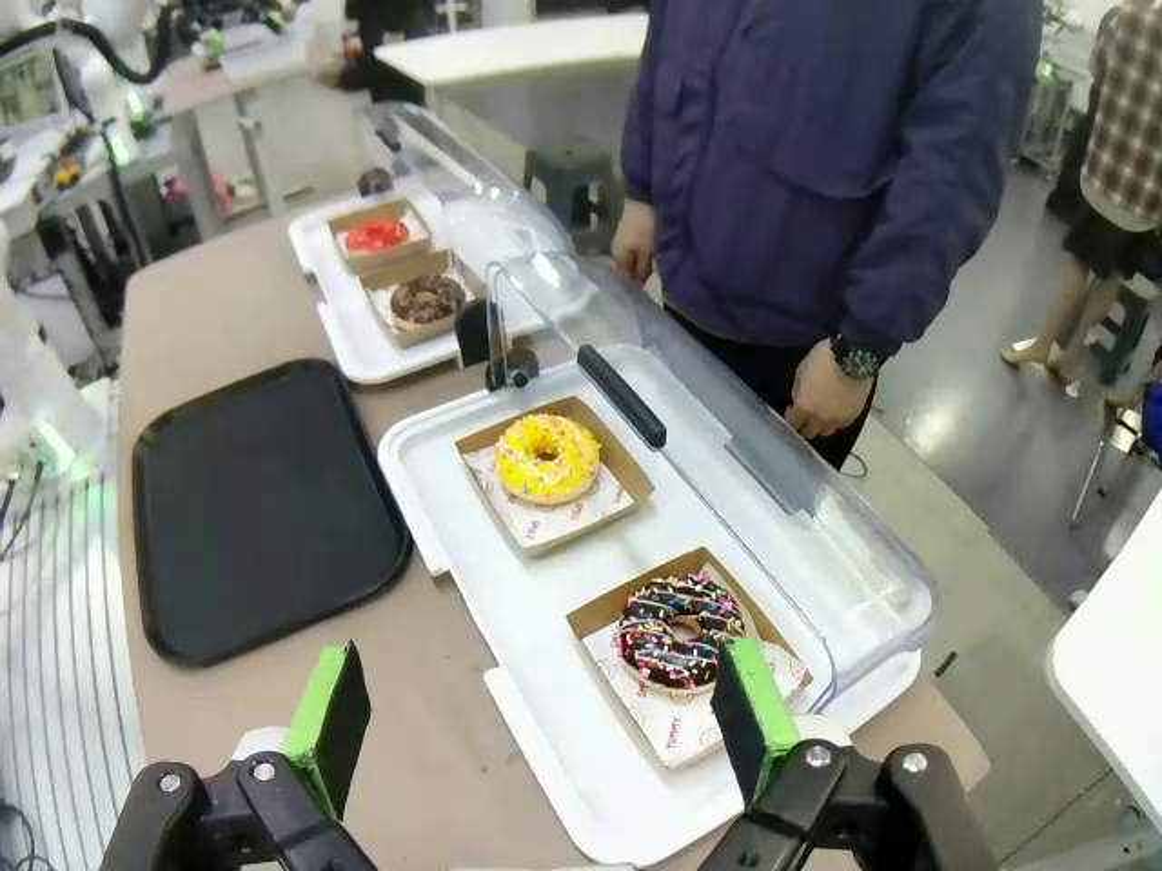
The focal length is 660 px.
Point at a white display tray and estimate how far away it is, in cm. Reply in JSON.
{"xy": [603, 781], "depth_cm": 41.4}
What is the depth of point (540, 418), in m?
0.606
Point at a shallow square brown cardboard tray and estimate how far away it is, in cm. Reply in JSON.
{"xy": [620, 461], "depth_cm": 59.1}
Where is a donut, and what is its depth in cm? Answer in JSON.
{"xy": [547, 454], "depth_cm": 60.1}
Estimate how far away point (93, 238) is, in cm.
206.7
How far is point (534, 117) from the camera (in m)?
2.898
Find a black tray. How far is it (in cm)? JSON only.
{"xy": [267, 525], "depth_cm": 57.3}
